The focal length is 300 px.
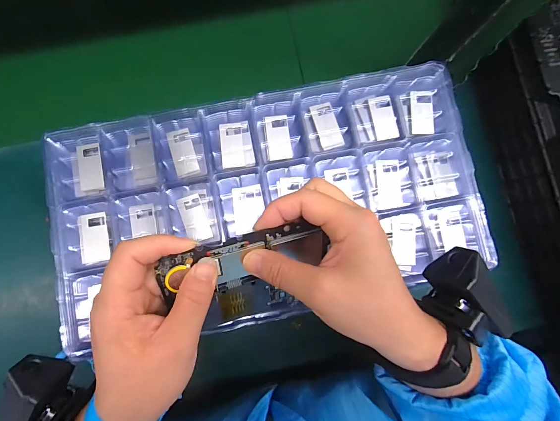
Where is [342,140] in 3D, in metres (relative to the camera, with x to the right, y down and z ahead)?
(0.058, -0.067, 0.302)

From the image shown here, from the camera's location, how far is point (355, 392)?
0.822 feet

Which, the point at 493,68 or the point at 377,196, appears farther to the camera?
the point at 493,68

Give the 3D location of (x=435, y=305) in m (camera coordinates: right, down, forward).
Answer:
(0.103, 0.064, 0.212)

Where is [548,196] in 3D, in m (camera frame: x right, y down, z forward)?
(0.304, -0.015, 0.373)

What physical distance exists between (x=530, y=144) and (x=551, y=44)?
0.108 meters

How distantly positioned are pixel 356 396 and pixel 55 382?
0.220 metres

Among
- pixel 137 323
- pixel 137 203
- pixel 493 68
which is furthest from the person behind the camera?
pixel 493 68

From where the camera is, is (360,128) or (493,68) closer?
(360,128)

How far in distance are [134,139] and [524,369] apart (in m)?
0.367

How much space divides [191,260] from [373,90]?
0.243 metres

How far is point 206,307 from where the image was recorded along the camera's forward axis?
185 mm

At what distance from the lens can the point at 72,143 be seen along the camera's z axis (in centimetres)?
27.9

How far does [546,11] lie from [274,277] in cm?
44.4

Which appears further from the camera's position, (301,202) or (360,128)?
(360,128)

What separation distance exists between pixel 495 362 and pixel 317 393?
0.429ft

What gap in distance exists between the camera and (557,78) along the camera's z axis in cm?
37.2

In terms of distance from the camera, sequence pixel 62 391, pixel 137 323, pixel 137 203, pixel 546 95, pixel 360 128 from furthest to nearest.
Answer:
pixel 546 95
pixel 360 128
pixel 137 203
pixel 62 391
pixel 137 323

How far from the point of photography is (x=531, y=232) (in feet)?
1.352

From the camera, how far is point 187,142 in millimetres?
294

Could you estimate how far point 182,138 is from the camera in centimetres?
29.3

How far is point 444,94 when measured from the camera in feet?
1.026

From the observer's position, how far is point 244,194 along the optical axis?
0.944 feet
